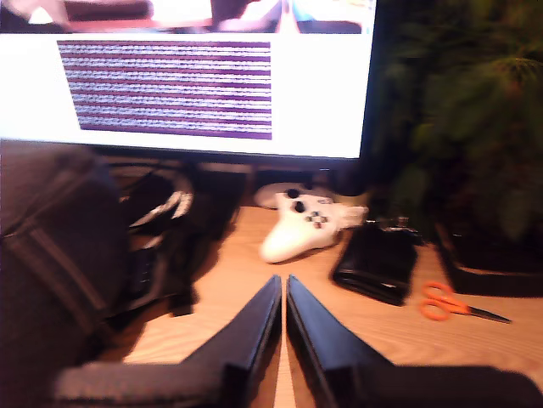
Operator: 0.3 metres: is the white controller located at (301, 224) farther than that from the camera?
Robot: Yes
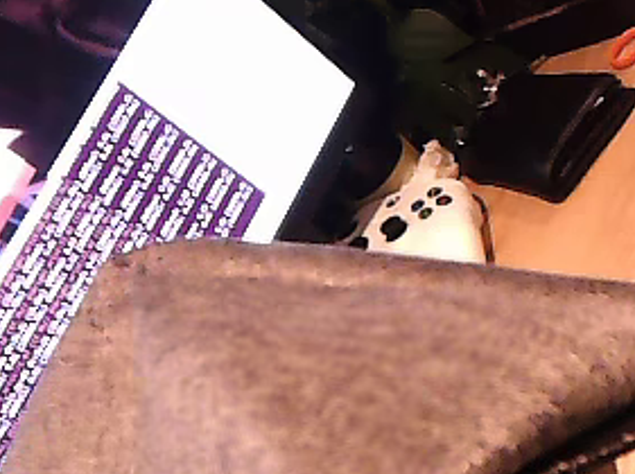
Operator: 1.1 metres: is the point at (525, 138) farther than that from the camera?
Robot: No
